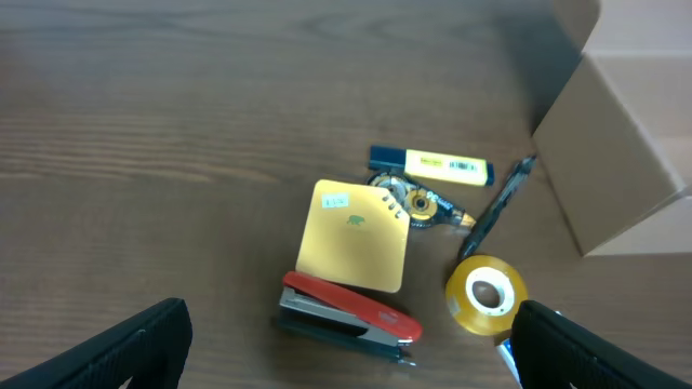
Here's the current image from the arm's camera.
Prompt: Tell me how wide the stapler near (332, 314) is. Give it in centimeters. Leave out the unit.
Response: 3.5

Prompt: What's the distance between the tape roll near (483, 276) and the stapler near (332, 314) in centimeters? Leave out the unit.
Response: 11.6

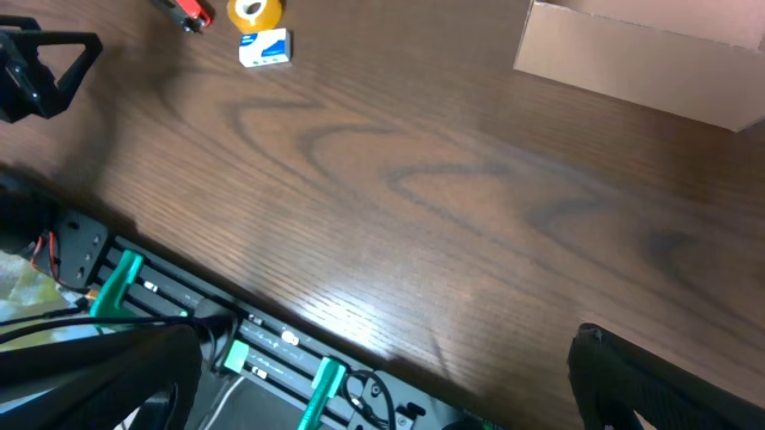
Prompt: Tell me how wide the small blue-and-white box is. Give it in centimeters. Leave out the unit.
Response: 3.4

Prompt: What's the distance between the small blue-and-white box near (264, 47) and the tape roll near (254, 23) in centimeters? Leave out the unit.
Response: 3.3

